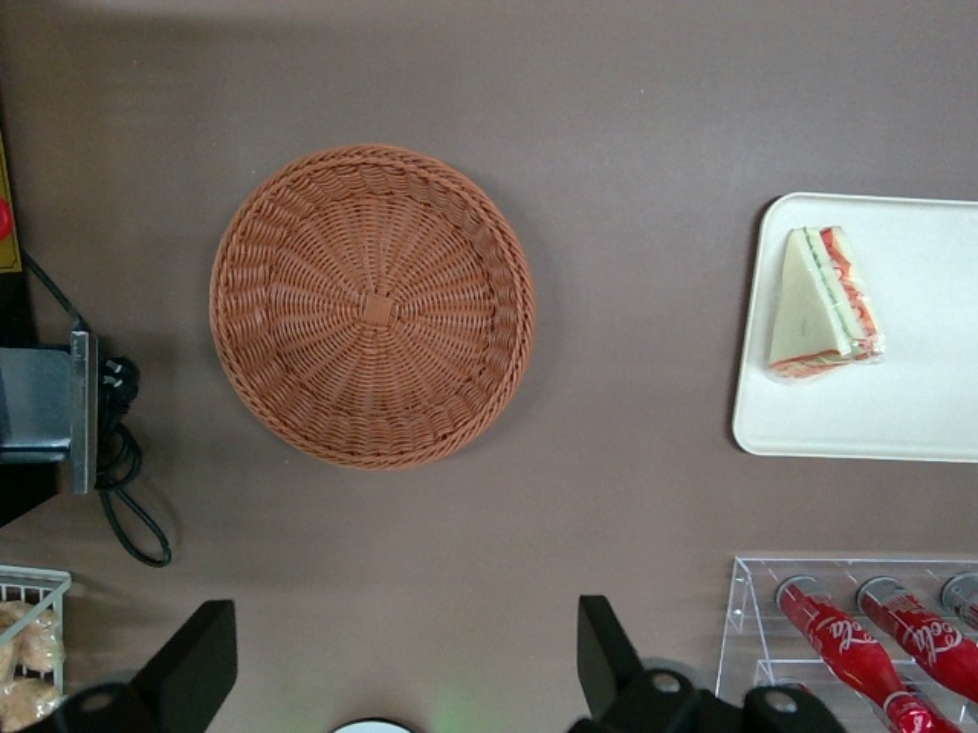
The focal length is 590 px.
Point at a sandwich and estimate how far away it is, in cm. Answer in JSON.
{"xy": [827, 329], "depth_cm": 51.5}
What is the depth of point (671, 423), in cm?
62.3
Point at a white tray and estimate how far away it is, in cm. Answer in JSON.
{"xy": [908, 408], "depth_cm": 62.3}
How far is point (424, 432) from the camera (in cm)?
58.0
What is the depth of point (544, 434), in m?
0.622
